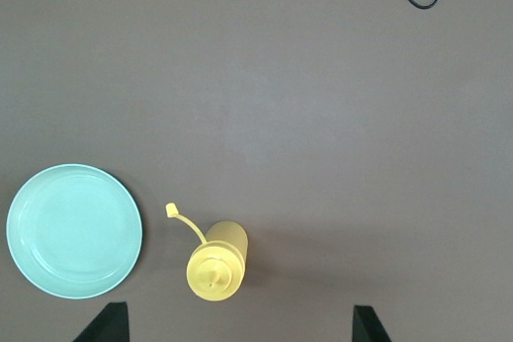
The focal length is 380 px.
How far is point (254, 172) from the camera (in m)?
0.57
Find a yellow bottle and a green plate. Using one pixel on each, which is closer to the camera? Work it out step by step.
Yellow bottle: at (214, 272), depth ≈ 40.5 cm
Green plate: at (74, 220), depth ≈ 56.9 cm
Comparison: 40.5 < 56.9
Answer: yellow bottle
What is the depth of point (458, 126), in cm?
56.8
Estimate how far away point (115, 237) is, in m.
0.57
